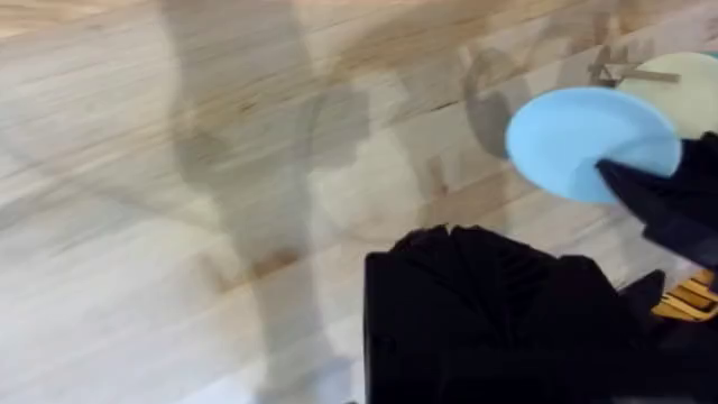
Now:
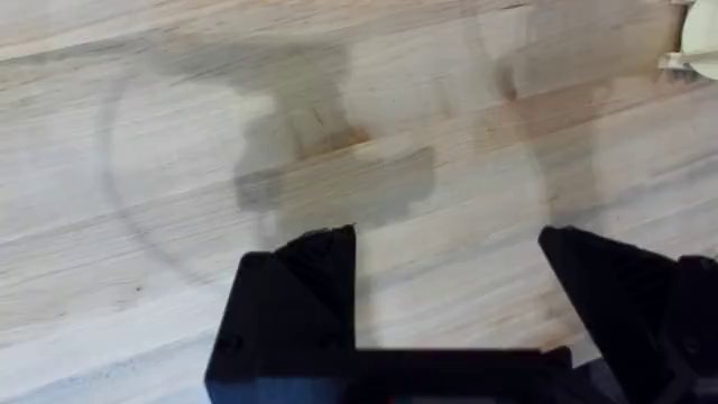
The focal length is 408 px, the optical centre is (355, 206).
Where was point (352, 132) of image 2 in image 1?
[278, 256]
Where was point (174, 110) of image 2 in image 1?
[65, 277]
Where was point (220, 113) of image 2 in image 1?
[123, 269]
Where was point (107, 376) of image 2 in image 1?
out of view
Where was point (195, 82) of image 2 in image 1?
[86, 244]
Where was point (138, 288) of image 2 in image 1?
out of view
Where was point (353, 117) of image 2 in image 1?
[278, 242]
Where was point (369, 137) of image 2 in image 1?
[297, 257]
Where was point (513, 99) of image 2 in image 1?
[443, 194]
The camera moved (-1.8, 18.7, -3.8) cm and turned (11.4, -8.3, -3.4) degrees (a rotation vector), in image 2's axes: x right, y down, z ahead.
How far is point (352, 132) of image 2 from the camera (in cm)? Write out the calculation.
Match in image 1: (278, 256)
Lens distortion: small
Corrected for the turn = (278, 256) rotated by (-11.4, 8.3, 3.4) degrees = (331, 337)
Shift in y = 337 - 132 = 205 px
Pixels from centre = 337 - 206 = 131 px
Depth = (focal length * move down - pixels from centre * move ahead) / shift = (408 * 18.7 - 131 * (-3.8)) / 205 = (7629.6 - (-497.8)) / 205 = 8127.4 / 205 = 39.6 cm
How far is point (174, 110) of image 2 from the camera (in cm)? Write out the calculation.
Match in image 1: (65, 277)
Lens distortion: small
Corrected for the turn = (65, 277) rotated by (-11.4, 8.3, 3.4) degrees = (129, 339)
Shift in y = 339 - 110 = 229 px
Pixels from centre = 339 - 206 = 133 px
Depth = (focal length * move down - pixels from centre * move ahead) / shift = (408 * 18.7 - 133 * (-3.8)) / 229 = (7629.6 - (-505.4)) / 229 = 8135 / 229 = 35.5 cm
